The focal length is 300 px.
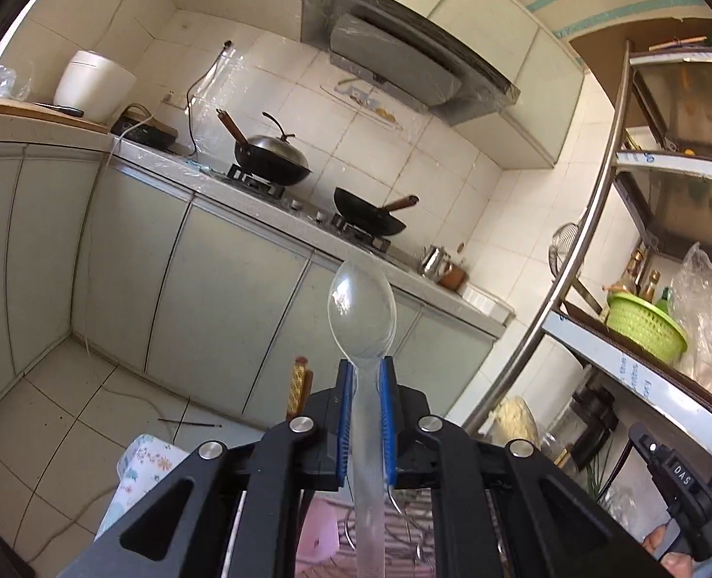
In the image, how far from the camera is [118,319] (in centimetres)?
76.3

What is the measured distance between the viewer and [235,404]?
940mm

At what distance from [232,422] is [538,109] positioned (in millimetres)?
1816

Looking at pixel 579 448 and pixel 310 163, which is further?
pixel 310 163

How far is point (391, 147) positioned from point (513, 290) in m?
0.861

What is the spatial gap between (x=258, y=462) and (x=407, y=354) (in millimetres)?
969

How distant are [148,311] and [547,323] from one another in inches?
41.97

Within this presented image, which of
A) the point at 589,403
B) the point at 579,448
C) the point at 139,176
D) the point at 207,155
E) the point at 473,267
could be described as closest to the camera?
the point at 579,448

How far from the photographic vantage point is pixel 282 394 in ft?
3.133

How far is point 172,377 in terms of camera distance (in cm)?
86.5

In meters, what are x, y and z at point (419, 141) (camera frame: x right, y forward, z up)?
(0.308, 1.316, 0.727)

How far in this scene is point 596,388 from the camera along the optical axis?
1.700 feet

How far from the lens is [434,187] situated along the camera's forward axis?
4.599ft

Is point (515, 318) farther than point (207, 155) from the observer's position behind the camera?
No

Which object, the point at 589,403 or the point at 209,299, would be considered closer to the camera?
the point at 589,403

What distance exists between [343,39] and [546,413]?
5.248 feet

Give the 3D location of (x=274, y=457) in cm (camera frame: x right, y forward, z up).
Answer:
(-2.1, 6.6, -4.3)

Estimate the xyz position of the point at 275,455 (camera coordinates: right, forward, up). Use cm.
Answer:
(-2.1, 6.6, -4.3)

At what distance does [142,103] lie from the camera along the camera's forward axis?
958mm

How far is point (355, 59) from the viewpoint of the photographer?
1.071 meters

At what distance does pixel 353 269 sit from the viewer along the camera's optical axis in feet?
0.459

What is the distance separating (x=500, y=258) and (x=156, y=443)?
136.0 cm

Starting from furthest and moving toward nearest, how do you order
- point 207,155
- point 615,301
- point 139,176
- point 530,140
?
point 207,155, point 530,140, point 139,176, point 615,301
